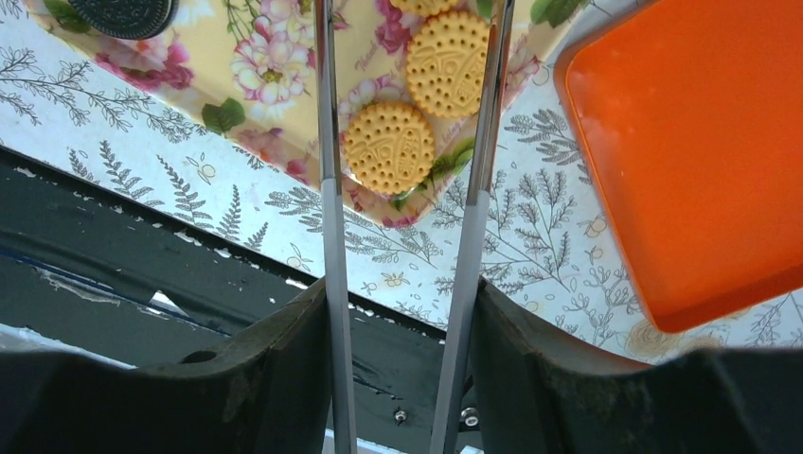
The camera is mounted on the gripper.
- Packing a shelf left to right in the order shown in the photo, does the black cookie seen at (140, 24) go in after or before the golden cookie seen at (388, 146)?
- Before
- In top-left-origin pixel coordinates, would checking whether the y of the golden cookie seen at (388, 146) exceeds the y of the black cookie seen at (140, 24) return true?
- Yes
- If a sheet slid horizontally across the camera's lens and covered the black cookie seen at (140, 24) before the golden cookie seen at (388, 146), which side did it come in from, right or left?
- Left
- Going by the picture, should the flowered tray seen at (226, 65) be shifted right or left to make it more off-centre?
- Left
